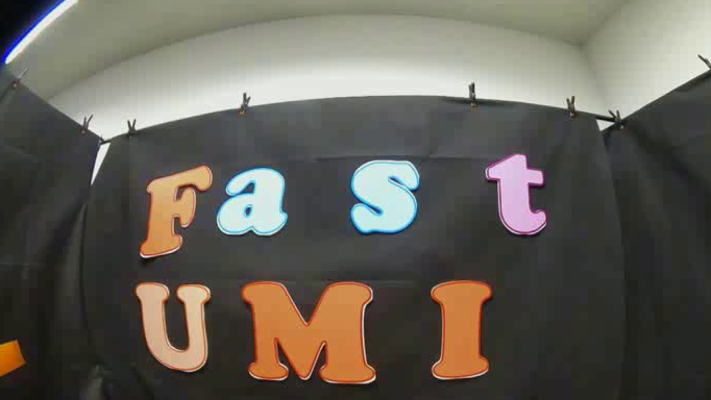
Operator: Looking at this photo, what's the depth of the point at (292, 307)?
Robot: It's 0.825 m away.
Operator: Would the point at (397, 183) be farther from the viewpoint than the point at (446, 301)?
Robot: Yes
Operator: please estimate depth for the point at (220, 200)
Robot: 1.011 m.
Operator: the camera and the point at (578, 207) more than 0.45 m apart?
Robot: Yes
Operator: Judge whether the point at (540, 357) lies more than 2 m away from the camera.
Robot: No
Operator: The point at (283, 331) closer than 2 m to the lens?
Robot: Yes
